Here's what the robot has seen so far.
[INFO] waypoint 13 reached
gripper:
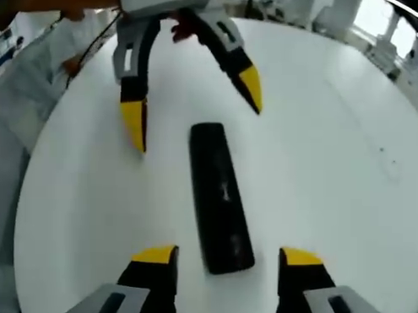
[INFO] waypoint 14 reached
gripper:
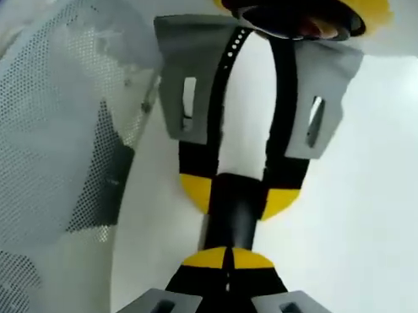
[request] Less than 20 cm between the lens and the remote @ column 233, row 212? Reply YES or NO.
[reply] YES.
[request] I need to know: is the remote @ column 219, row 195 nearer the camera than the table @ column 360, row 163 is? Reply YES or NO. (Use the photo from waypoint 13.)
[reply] YES.
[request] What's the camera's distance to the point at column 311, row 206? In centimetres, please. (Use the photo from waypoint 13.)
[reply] 15.9 cm.
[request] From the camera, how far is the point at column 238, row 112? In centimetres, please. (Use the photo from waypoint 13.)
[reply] 23.1 cm.
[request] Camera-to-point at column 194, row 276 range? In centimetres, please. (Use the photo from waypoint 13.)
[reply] 12.5 cm.
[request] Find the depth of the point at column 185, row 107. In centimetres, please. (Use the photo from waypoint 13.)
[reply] 23.4 cm.
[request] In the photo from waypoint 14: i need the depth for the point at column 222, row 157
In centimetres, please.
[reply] 15.8 cm.
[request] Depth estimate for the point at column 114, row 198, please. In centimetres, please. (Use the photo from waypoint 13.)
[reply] 16.2 cm.
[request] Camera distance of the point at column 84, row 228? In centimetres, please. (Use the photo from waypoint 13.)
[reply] 14.1 cm.
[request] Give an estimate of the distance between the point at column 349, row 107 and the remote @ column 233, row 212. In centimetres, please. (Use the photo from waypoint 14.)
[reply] 19.4 cm.
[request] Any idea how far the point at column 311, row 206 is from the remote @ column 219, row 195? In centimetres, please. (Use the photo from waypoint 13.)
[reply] 9.8 cm.
